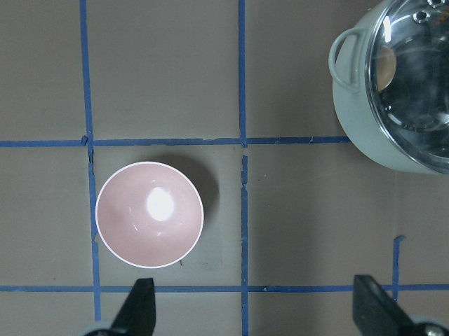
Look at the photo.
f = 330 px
Looking at the image, is the lid situated on the gripper's left or right?
=> Right.
How much farther forward along the tool axis is the lid than the fingertips?
=> 30.3cm.
From the wrist camera's point of view, how high or low is the lid relative to the gripper's aim?
=> Up by 15.1cm.
